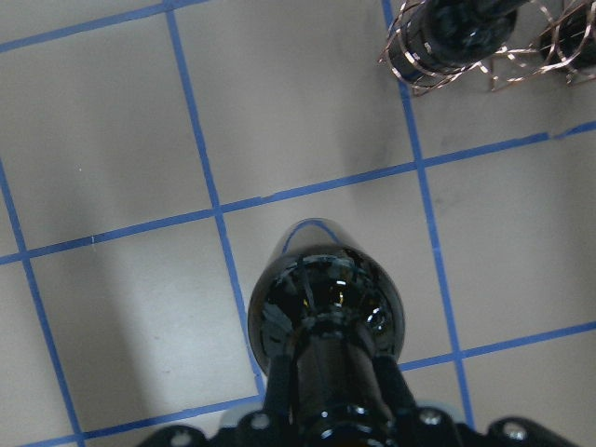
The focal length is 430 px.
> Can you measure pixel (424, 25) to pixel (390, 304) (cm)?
25.8 cm.
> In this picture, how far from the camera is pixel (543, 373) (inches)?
20.8 in.
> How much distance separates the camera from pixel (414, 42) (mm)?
372 mm.
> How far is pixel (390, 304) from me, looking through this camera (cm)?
18.3 cm.
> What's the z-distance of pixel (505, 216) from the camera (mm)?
508 mm.
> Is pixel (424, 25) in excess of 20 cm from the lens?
Yep.
